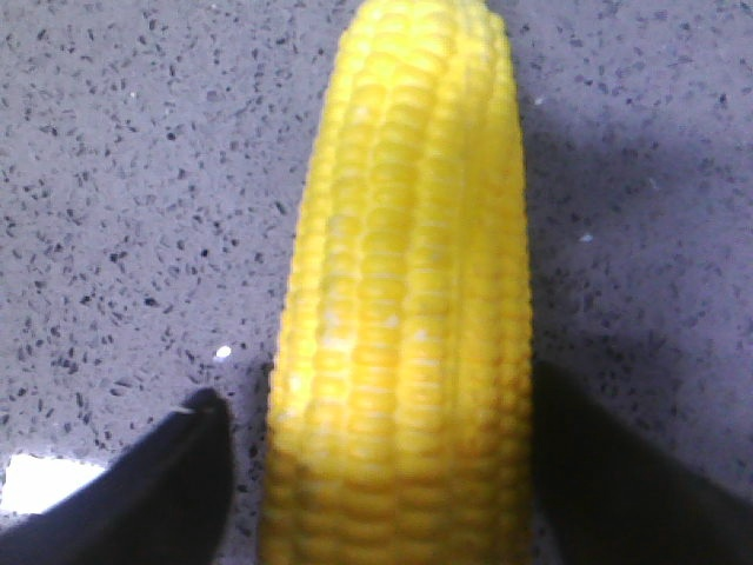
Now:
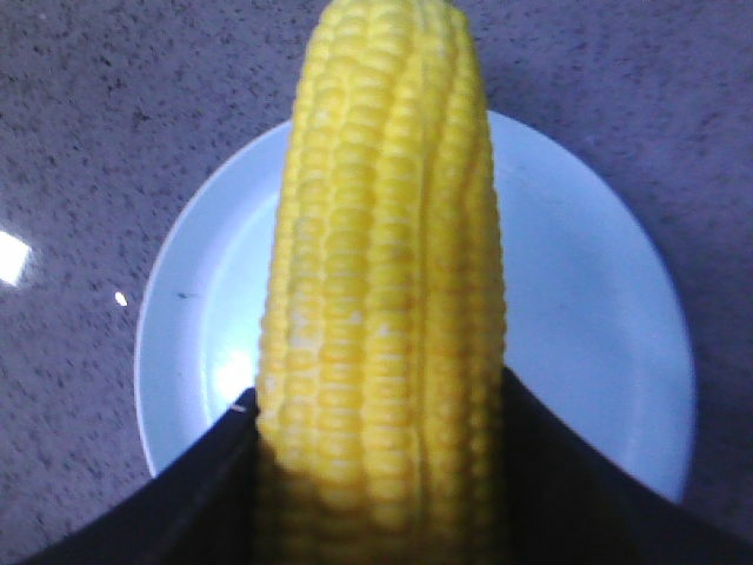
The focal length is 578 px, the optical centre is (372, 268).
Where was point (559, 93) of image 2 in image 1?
out of view
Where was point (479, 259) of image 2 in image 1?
moved
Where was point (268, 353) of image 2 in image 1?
moved
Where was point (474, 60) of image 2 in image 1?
moved
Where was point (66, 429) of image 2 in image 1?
out of view
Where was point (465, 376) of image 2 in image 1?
moved
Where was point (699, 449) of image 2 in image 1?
out of view
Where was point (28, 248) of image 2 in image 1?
out of view
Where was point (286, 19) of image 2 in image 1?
out of view
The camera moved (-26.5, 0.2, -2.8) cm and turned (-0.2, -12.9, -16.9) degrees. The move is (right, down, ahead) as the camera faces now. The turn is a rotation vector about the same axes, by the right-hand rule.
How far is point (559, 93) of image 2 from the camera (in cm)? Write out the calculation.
Match in image 1: out of view, so can't triangulate
Depth by eye ≈ 21.9 cm
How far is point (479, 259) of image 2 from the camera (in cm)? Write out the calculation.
Match in image 1: it moved, so can't triangulate
Depth by eye ≈ 9.8 cm
